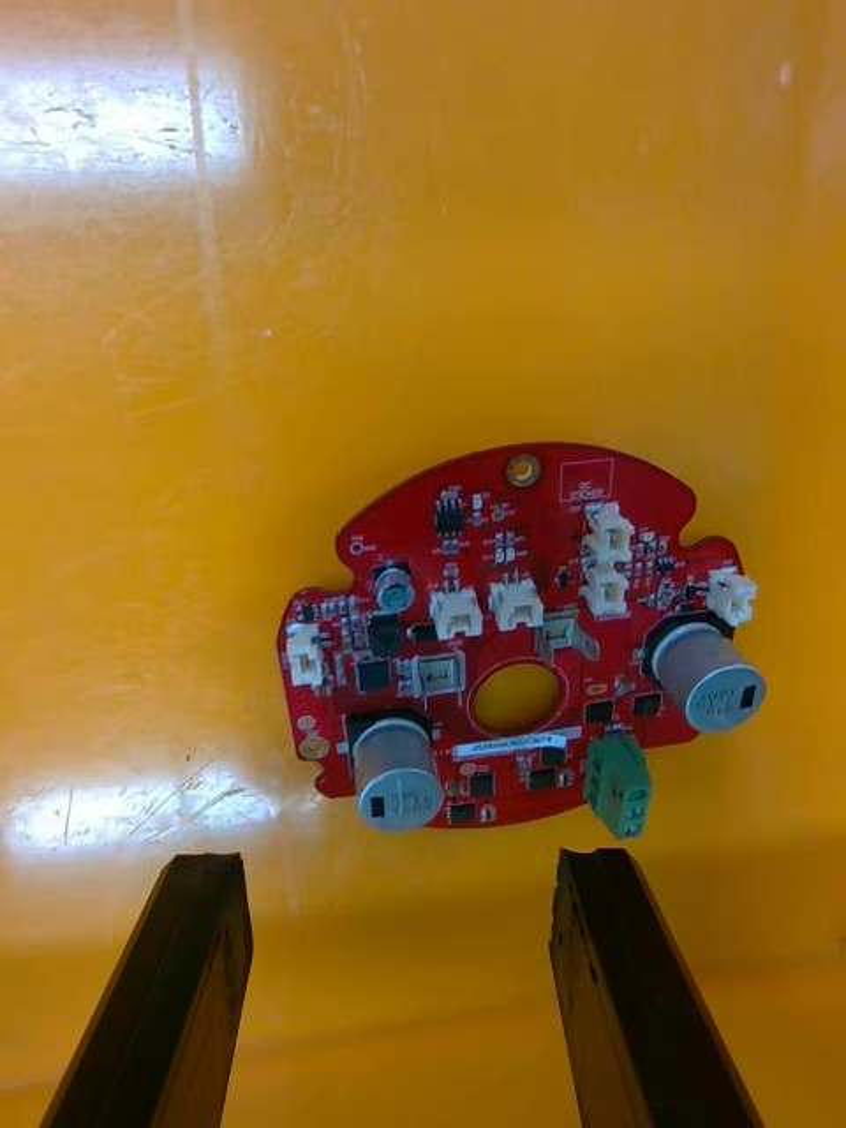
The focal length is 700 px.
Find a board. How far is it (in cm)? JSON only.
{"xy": [519, 645], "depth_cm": 13.5}
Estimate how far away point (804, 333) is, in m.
0.13
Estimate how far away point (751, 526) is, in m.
0.14
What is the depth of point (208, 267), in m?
0.11
